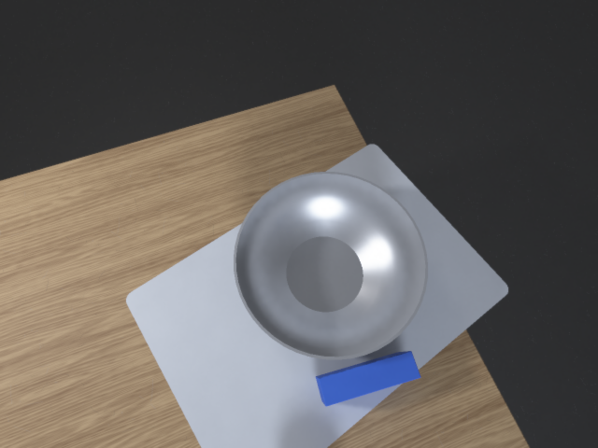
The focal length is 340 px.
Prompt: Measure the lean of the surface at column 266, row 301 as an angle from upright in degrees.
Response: 45

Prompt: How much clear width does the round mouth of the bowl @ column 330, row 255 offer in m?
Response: 0.238

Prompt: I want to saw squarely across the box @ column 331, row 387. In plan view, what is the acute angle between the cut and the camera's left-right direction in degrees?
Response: 73

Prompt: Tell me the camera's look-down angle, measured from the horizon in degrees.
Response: 68

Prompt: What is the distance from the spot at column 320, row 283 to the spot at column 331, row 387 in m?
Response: 0.148

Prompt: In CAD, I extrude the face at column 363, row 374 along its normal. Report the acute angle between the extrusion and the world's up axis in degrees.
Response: 0

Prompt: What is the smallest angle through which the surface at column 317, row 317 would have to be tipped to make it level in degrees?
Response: 30

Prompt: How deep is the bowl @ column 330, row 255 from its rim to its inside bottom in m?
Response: 0.088

